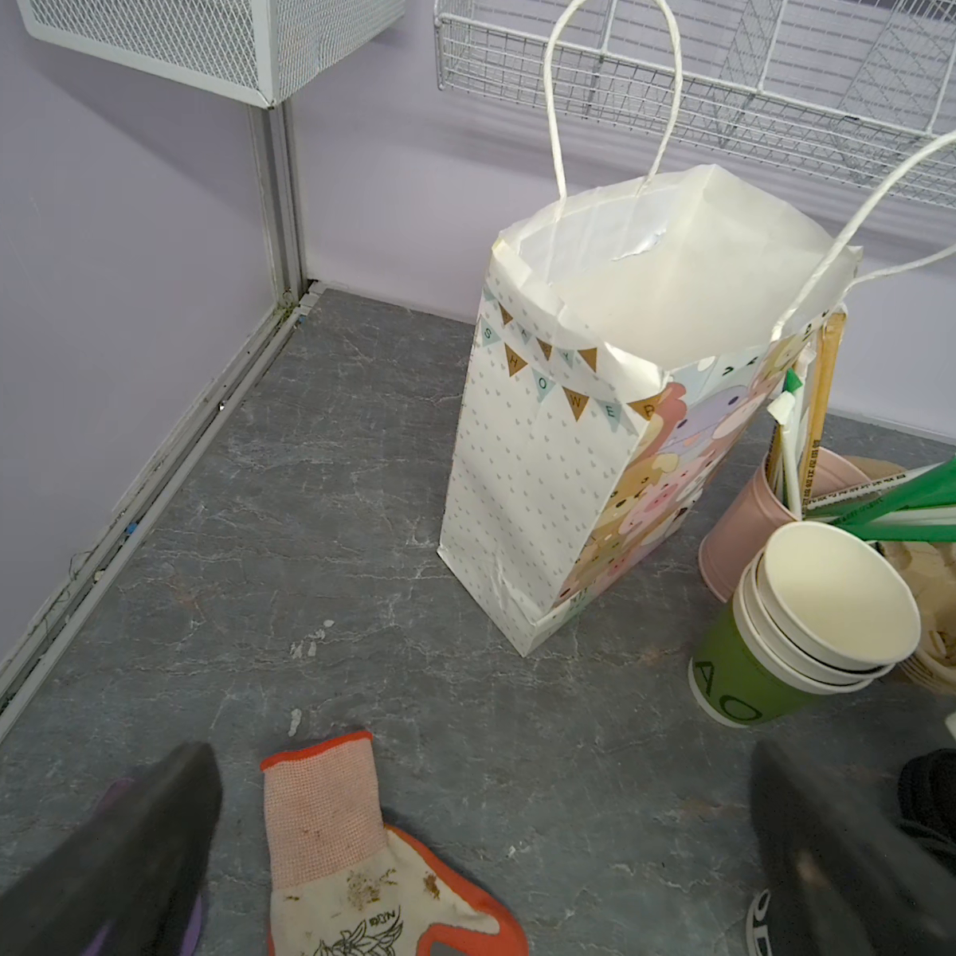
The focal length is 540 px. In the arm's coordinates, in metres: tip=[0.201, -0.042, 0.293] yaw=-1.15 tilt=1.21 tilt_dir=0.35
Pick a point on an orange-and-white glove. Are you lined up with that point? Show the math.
Orange-and-white glove: at (363, 891)
Where the gripper would land if lowered vertically: (392, 919)
Offset right in the picture ≈ -0.018 m
Offset up in the picture ≈ 0.012 m
Picture right, in the arm's axes = (cos(yaw), sin(yaw)) = (cos(-1.15), sin(-1.15)) = (0.408, -0.913)
Picture up, in the arm's axes = (-sin(yaw), cos(yaw)) = (0.913, 0.408)
Move = offset right * picture right + offset up * picture up = -0.018 * (0.408, -0.913) + 0.012 * (0.913, 0.408) = (0.004, 0.021) m
New position = tip + move = (0.201, -0.042) + (0.004, 0.021) = (0.205, -0.021) m
Length of the move = sqrt(0.004^2 + 0.021^2) = 0.021 m
Lined up (within 0.02 m)? 0.021 >= 0.02, so no
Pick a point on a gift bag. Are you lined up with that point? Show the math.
Gift bag: at (661, 290)
Where the gripper would land if lowered vertically: (392, 919)
Offset right in the picture ≈ 0.172 m
Offset up in the picture ≈ 0.358 m
Picture right, in the arm's axes = (cos(yaw), sin(yaw)) = (cos(-1.15), sin(-1.15)) = (0.408, -0.913)
Picture up, in the arm's axes = (-sin(yaw), cos(yaw)) = (0.913, 0.408)
Move = offset right * picture right + offset up * picture up = 0.172 * (0.408, -0.913) + 0.358 * (0.913, 0.408) = (0.397, -0.011) m
New position = tip + move = (0.201, -0.042) + (0.397, -0.011) = (0.598, -0.053) m
Length of the move = sqrt(0.397^2 + (-0.011)^2) = 0.397 m
Lined up (within 0.02 m)? 0.397 >= 0.02, so no
